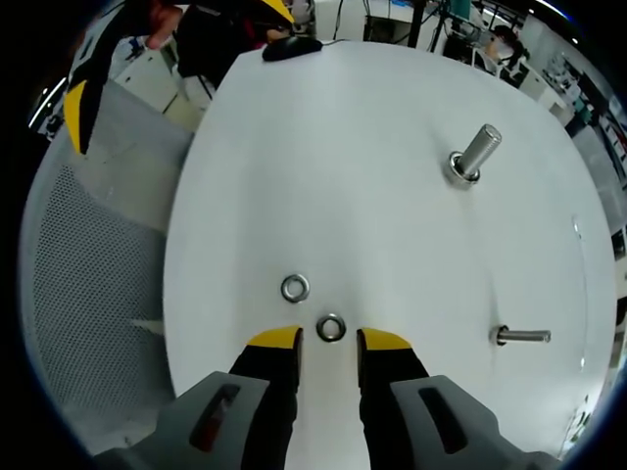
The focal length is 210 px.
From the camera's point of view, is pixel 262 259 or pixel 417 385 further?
pixel 262 259

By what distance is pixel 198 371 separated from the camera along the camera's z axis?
114mm

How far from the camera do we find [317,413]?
0.343 ft

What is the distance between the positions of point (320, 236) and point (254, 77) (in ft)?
0.891

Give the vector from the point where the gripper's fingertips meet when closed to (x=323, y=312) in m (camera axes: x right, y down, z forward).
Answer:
(-0.002, -0.015, 0.003)

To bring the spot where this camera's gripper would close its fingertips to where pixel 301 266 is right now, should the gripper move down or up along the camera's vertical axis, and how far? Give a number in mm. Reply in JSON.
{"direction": "up", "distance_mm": 43}

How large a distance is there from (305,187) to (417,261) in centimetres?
10.1

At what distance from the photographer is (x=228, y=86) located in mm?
226

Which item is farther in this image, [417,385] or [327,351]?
[327,351]

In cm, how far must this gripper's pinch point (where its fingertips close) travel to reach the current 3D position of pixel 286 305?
3.3

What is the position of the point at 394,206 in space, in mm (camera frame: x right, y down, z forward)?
(56, -26, 151)

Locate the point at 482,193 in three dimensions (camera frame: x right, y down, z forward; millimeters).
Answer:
(157, -45, 154)

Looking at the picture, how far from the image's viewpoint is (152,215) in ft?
0.498

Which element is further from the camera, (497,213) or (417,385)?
(497,213)

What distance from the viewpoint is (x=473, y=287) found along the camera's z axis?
127 mm

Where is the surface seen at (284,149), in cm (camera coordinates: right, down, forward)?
(-3.2, -8.1, 17.3)

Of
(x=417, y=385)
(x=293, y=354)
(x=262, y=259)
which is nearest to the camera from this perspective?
(x=417, y=385)

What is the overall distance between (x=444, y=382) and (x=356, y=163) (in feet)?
0.533

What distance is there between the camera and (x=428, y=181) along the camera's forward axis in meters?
0.158

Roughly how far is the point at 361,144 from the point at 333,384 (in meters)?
0.192

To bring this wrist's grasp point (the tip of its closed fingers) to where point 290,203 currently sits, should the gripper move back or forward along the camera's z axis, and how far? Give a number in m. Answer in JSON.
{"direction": "forward", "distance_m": 0.029}

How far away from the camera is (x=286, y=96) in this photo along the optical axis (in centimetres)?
20.3

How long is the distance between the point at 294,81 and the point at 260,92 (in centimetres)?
4.8

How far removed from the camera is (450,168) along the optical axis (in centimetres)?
14.9

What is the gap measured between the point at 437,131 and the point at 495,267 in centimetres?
15.2

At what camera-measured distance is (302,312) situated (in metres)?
0.129

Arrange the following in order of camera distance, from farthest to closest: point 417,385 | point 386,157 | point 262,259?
1. point 386,157
2. point 262,259
3. point 417,385
